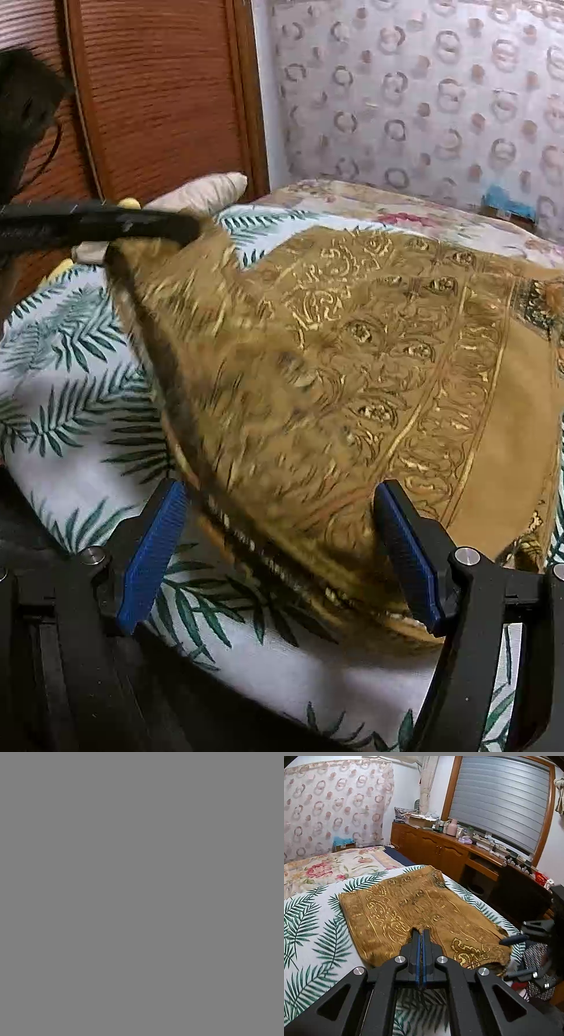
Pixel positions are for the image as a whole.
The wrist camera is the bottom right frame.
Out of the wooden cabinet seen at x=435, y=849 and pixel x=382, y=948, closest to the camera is pixel x=382, y=948.
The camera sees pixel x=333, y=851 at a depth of 5 feet.
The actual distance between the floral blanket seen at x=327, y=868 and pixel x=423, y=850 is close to 4 feet.
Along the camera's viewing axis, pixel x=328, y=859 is 3 feet out.
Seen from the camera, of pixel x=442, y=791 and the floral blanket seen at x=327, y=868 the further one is pixel x=442, y=791.
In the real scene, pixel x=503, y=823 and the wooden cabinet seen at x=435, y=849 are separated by 3 feet, point to point.
